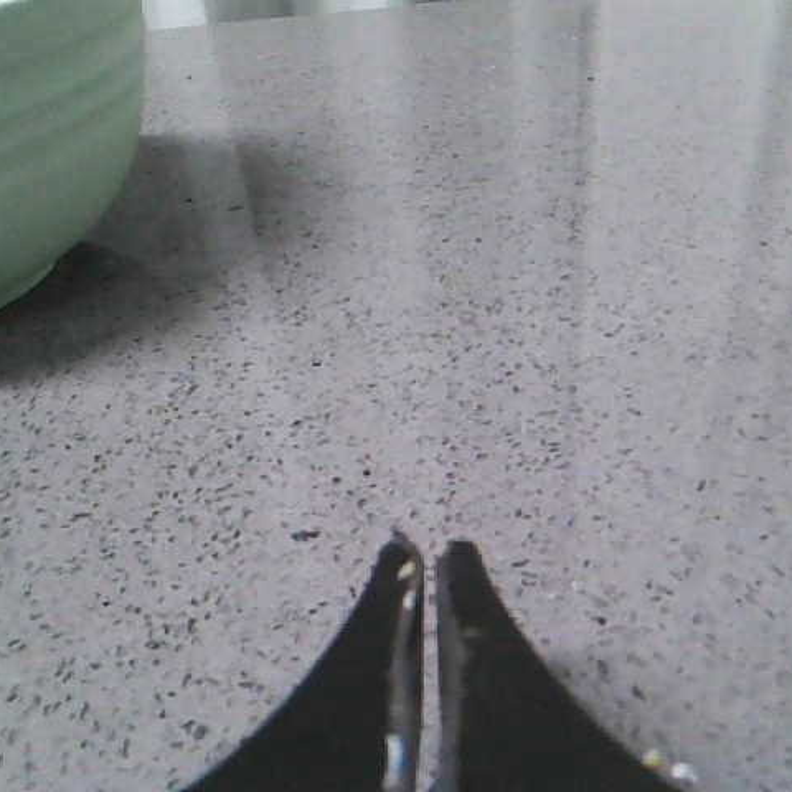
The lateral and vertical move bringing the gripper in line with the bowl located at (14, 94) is 99 mm left and 66 mm up.
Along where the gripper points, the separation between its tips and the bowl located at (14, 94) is 115 mm.
